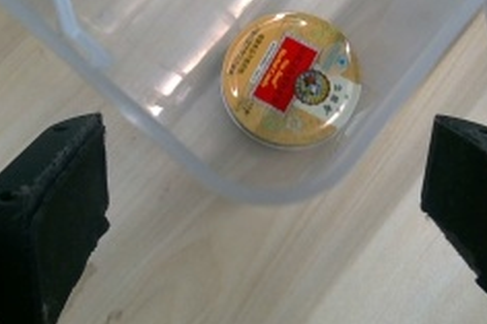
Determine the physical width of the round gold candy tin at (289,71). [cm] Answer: 6.8 cm.
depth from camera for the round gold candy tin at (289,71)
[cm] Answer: 22.2 cm.
